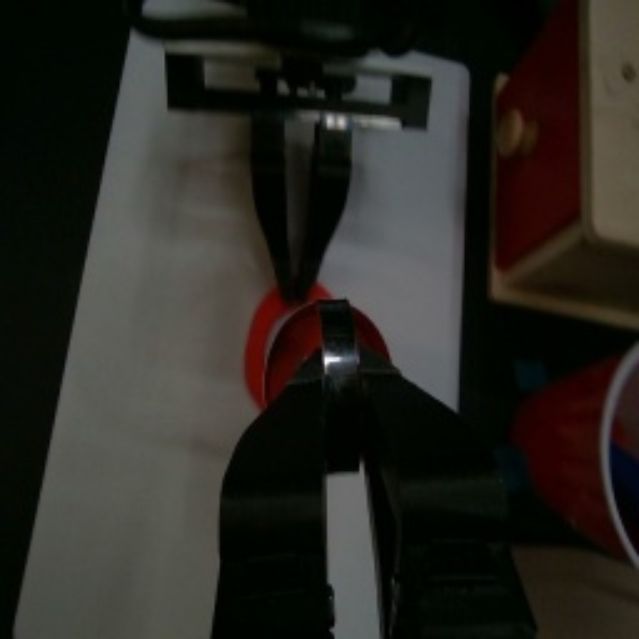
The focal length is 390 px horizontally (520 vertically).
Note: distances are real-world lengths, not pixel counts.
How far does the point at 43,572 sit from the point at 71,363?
0.303ft

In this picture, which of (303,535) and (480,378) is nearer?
(303,535)

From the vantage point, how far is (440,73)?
31.4cm

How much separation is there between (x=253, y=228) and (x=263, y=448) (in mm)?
209

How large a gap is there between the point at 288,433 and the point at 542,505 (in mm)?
245

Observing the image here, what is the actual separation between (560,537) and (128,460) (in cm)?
28.2

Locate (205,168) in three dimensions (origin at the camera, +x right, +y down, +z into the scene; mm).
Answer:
(-80, -82, 280)

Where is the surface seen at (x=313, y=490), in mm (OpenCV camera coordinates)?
(-1, 23, 72)

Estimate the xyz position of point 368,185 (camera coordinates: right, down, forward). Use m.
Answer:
(0.038, -0.075, 0.290)

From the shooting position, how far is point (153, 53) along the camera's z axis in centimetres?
29.2

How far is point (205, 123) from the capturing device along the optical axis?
287 mm

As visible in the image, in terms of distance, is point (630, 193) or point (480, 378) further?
point (480, 378)

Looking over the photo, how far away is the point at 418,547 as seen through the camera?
0.231 ft

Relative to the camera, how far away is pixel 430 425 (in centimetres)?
8.6

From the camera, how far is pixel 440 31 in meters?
0.322

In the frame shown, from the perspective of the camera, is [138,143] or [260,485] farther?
[138,143]

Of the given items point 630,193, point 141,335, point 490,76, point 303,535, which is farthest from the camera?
point 490,76

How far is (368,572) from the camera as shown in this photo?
242 millimetres

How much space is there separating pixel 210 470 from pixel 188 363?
54mm

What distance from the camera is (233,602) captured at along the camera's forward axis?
66mm

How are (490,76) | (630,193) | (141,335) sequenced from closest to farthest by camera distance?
(630,193) < (141,335) < (490,76)

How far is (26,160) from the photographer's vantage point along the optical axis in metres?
0.268

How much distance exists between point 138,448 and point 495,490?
227 mm
